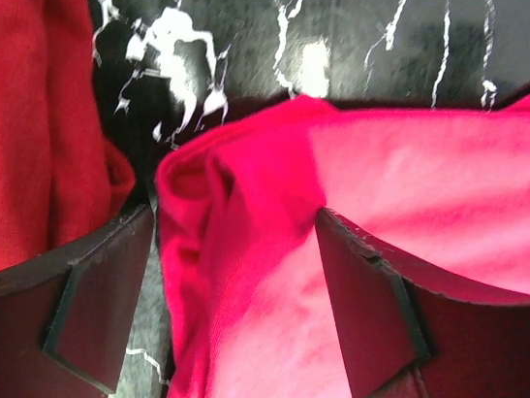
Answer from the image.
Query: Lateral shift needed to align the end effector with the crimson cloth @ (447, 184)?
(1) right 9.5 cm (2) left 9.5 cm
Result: 1
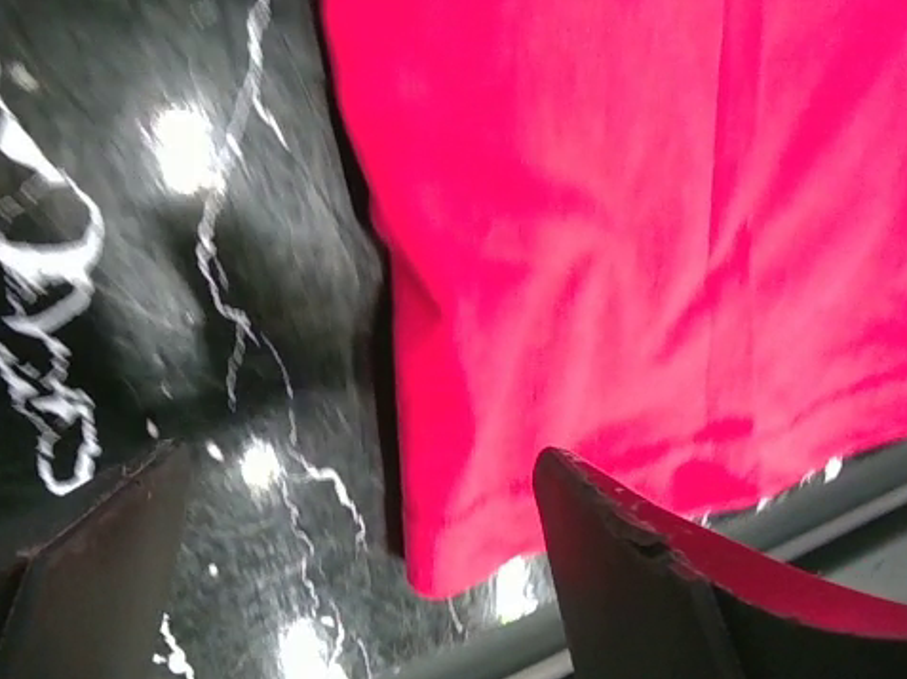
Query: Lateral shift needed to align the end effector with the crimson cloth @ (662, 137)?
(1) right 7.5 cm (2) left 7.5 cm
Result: 1
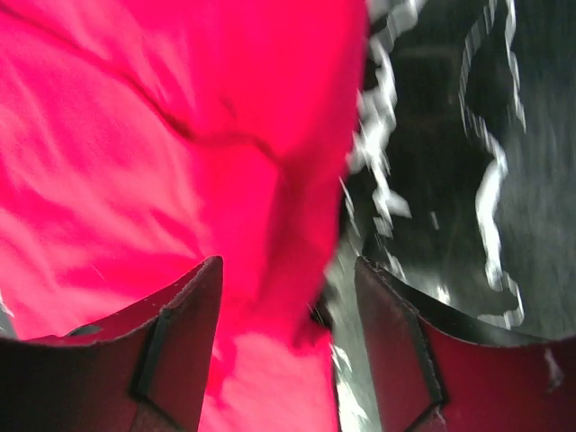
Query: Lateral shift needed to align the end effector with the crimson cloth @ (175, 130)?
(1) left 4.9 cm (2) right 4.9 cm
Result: 1
